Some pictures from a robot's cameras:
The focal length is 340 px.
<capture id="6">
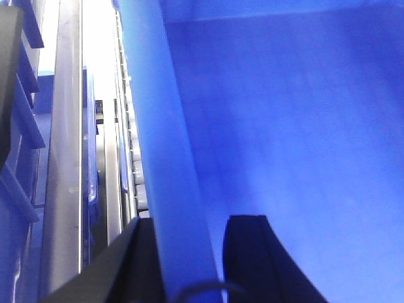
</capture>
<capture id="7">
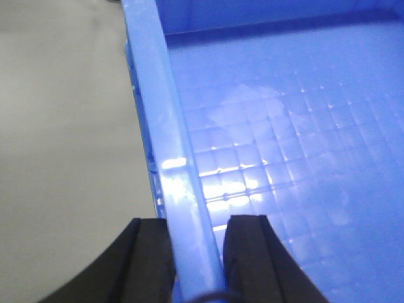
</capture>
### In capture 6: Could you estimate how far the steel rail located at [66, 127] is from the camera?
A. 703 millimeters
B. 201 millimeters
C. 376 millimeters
C.

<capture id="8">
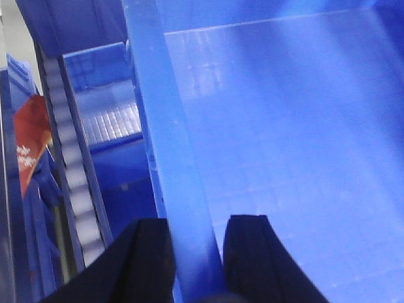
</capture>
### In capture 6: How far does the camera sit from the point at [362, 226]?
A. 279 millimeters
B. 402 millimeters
A.

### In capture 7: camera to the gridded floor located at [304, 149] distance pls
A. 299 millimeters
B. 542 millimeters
A.

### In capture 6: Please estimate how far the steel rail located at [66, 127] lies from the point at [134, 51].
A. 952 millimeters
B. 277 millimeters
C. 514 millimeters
B.

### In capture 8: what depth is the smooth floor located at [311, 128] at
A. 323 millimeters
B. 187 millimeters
A.

